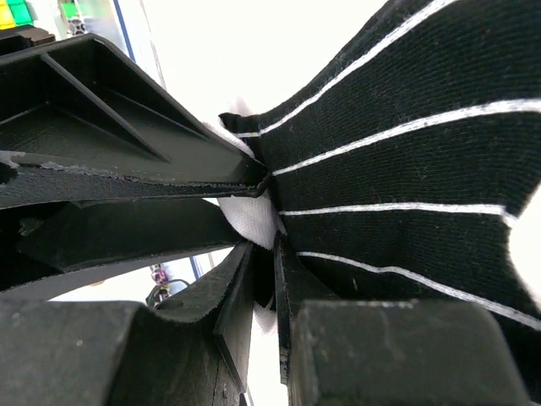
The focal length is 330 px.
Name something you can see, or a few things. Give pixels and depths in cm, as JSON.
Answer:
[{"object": "black-and-white striped fabric sock", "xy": [406, 169], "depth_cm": 7.4}]

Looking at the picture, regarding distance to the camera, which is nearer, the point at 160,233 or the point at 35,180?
the point at 35,180

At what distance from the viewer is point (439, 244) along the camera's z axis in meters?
0.07

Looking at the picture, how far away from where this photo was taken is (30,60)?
0.319 feet

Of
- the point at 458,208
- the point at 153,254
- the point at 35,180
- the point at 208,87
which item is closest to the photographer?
the point at 458,208

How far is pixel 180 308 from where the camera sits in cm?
7.1

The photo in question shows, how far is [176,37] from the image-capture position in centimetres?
20.4

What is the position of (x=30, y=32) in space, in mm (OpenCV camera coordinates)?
(-82, -56, 109)

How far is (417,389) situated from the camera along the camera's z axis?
29 millimetres

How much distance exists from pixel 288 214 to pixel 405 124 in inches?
2.64

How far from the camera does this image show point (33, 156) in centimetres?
8.3

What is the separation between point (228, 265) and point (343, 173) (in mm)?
46

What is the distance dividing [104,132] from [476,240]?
0.356ft

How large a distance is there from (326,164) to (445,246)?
4.2 centimetres

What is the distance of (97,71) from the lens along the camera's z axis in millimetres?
120

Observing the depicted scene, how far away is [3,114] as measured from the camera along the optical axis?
0.316 feet

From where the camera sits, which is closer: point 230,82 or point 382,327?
point 382,327

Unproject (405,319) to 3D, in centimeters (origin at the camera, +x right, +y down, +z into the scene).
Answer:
(1.3, 1.2, 3.3)
